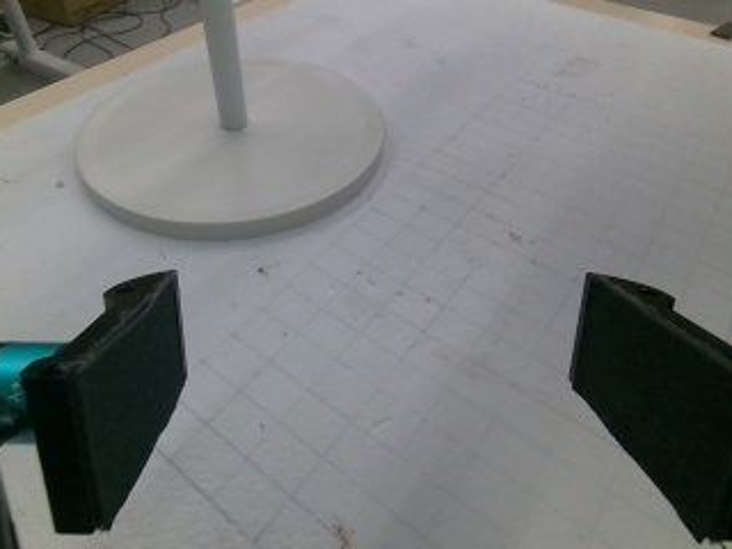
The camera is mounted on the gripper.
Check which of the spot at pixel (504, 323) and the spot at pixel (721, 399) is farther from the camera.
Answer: the spot at pixel (504, 323)
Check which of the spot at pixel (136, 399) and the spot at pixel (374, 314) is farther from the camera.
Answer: the spot at pixel (374, 314)
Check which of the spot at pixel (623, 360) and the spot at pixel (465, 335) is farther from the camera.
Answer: the spot at pixel (465, 335)
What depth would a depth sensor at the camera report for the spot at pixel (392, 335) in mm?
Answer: 240 millimeters
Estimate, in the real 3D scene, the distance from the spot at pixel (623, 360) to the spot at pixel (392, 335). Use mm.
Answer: 155 millimeters
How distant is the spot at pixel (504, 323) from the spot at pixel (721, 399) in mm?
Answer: 183 millimeters
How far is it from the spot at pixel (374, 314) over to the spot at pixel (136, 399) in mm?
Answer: 176 millimeters
